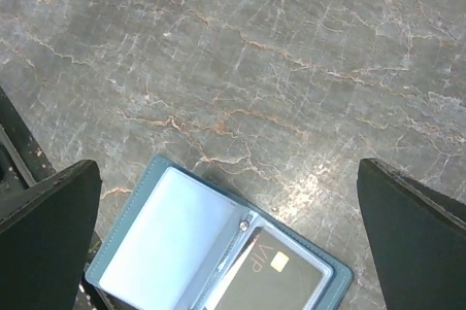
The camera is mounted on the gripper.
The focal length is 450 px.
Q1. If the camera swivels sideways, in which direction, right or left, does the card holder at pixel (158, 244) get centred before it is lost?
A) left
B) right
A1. A) left

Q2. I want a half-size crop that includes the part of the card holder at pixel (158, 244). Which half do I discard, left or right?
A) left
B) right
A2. B) right

